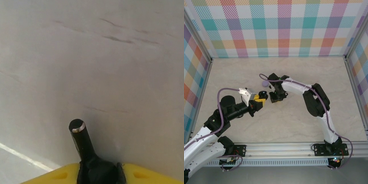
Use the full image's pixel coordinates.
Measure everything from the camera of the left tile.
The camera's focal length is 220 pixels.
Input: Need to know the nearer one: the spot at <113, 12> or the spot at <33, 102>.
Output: the spot at <113, 12>
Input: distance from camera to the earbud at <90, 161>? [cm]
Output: about 8.7 centimetres
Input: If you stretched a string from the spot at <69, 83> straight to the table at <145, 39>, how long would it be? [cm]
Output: about 3.1 centimetres
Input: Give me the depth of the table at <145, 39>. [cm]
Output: about 7.0 centimetres
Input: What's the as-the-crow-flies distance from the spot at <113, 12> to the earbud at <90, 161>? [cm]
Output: about 5.5 centimetres
